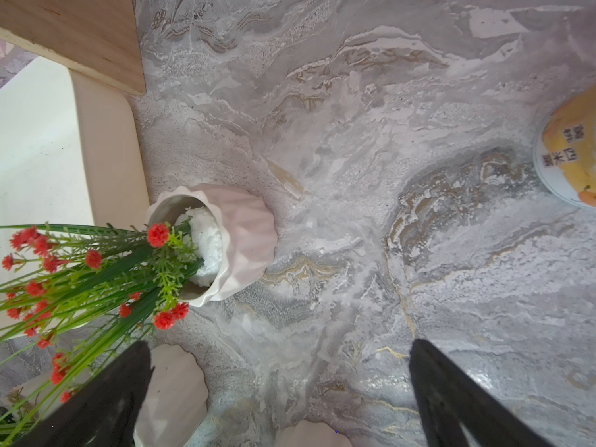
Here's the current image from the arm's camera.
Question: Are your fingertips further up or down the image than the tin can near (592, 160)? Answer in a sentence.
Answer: In the image, the fingertips appear further down.

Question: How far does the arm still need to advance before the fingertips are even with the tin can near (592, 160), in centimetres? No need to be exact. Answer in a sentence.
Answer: Along the tool axis, the tin can near (592, 160) sits beyond the tool tip by 7 centimetres.

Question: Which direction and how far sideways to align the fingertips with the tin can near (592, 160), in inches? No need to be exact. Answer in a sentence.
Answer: The lateral shift required before the jaws line up with the tin can near (592, 160) is 6 inches right.

